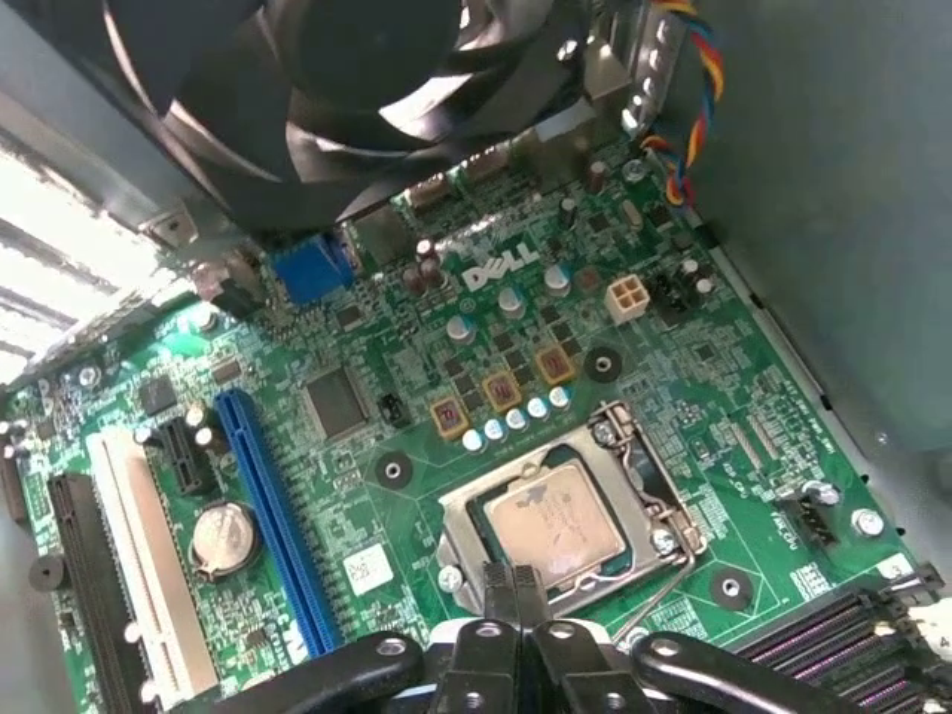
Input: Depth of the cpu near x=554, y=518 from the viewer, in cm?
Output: Roughly 17.3 cm from the viewpoint.
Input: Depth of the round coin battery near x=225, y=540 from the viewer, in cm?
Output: Roughly 18.2 cm from the viewpoint.
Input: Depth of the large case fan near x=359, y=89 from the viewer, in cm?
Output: Roughly 11.9 cm from the viewpoint.
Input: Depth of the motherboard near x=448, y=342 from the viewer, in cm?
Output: Roughly 19.7 cm from the viewpoint.
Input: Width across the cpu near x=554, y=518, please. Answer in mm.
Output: Somewhere near 32 mm.
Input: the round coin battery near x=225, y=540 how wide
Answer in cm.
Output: Around 2.2 cm, I'd say.
